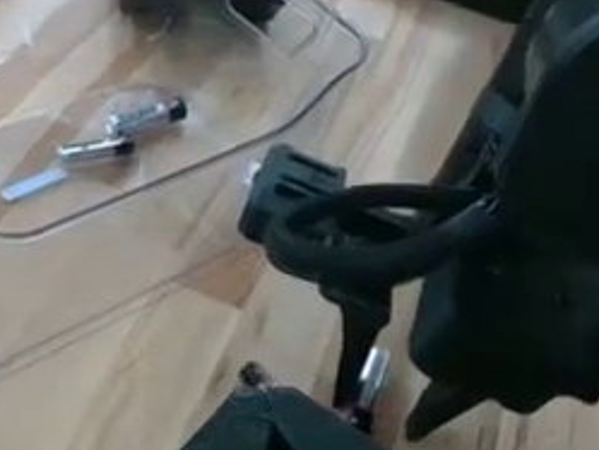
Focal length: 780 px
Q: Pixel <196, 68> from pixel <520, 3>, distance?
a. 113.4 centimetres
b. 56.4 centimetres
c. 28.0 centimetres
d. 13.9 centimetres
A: c
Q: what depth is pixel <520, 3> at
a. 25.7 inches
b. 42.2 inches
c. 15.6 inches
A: a
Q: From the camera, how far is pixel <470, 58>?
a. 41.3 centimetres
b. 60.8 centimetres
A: b
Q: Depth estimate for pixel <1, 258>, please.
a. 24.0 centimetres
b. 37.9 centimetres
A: b
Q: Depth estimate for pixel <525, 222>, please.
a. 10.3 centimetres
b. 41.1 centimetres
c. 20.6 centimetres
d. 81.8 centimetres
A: c
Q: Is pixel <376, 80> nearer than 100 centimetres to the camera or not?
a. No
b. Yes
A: b
